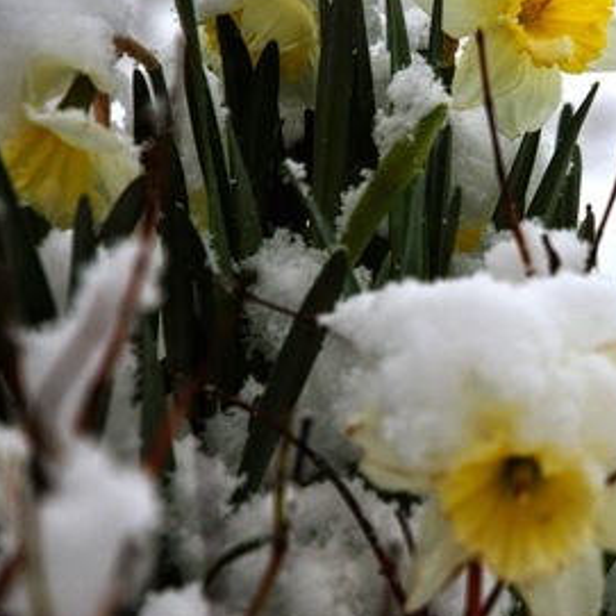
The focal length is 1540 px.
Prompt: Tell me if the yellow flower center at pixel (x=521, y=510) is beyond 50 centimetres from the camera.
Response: No

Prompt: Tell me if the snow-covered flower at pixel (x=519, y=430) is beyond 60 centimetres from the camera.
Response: No

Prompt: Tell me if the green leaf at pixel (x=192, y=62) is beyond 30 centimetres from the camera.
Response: Yes

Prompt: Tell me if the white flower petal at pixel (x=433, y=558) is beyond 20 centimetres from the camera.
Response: Yes

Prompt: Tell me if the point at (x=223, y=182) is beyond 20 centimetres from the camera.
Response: Yes

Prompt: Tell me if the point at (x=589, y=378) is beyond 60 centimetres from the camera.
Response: No

